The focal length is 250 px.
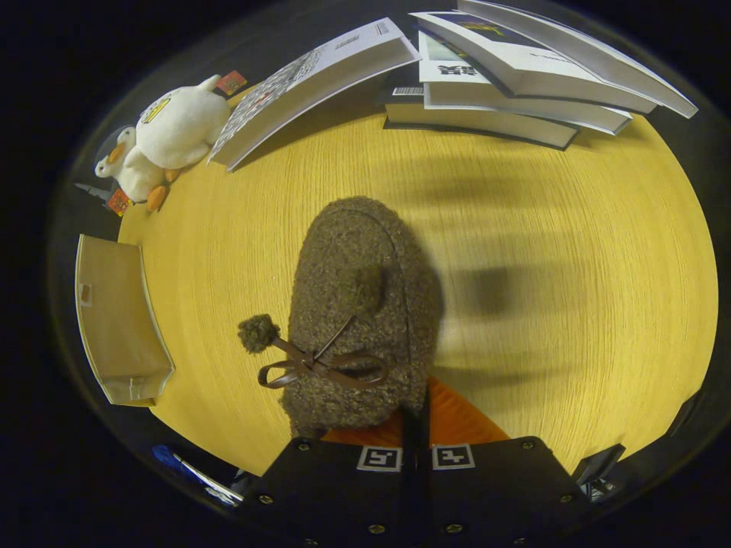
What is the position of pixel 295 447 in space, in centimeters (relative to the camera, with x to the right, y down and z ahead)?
(-2.9, 6.8, 6.5)

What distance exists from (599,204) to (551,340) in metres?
0.14

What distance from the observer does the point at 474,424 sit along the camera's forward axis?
7.8 centimetres

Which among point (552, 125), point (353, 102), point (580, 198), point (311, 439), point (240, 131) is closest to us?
point (311, 439)

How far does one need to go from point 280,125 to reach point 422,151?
5.32 inches

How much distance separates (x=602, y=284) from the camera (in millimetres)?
129

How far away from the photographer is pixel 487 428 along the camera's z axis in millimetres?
73

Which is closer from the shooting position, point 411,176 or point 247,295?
point 411,176

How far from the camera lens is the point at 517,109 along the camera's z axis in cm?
11.4

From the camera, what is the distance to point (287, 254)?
205 mm

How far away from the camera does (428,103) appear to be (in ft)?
0.44

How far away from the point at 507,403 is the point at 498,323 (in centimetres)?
7.6

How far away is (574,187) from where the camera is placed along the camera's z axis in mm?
142

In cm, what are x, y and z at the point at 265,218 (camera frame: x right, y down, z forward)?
(-9.6, -6.0, 21.8)

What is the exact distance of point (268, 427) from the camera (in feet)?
0.66

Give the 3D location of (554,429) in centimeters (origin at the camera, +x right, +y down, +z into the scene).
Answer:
(15.2, 15.5, 12.5)

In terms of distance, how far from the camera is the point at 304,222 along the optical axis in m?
0.20

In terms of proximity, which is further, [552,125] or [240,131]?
[240,131]

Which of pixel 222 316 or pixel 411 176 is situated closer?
pixel 411 176

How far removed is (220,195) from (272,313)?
0.18 m

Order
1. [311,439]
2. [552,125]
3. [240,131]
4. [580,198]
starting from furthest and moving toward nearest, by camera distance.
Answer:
[240,131] > [580,198] > [552,125] > [311,439]

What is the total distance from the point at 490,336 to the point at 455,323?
28 millimetres

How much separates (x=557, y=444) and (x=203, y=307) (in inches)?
15.38
